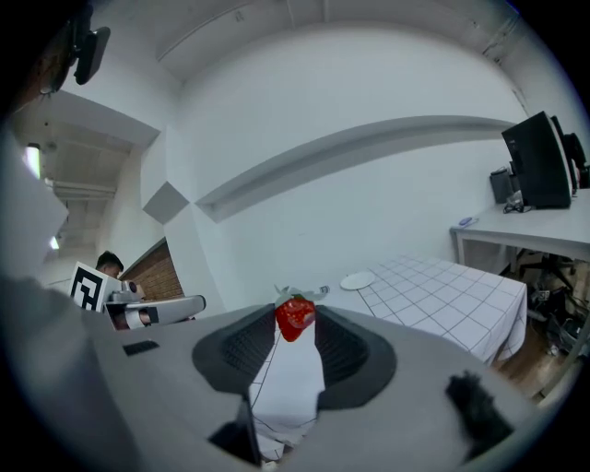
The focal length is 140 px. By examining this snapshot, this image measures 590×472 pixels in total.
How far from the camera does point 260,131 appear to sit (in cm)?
66.3

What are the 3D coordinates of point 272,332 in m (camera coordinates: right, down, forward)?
(-0.020, 0.079, 0.099)

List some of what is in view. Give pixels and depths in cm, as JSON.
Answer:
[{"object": "red strawberry", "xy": [296, 319], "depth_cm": 10.1}, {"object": "plate", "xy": [355, 280], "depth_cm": 57.8}]

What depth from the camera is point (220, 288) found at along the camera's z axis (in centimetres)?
77.9

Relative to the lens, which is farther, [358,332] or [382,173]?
[382,173]

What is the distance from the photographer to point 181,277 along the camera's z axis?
82.7 centimetres

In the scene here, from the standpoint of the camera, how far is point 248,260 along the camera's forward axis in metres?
0.90

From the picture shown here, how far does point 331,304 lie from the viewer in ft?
1.55

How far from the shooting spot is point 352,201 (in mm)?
750

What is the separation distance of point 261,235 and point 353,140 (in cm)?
81.7

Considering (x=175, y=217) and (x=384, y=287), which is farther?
(x=175, y=217)

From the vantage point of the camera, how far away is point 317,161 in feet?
2.52

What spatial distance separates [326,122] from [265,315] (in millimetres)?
842

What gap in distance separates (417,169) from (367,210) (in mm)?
446

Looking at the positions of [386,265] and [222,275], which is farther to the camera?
[222,275]

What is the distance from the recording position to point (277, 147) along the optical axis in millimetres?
651

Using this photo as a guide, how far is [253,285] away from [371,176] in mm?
1022

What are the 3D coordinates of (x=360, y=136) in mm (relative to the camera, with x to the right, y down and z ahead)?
(379, -581, 677)
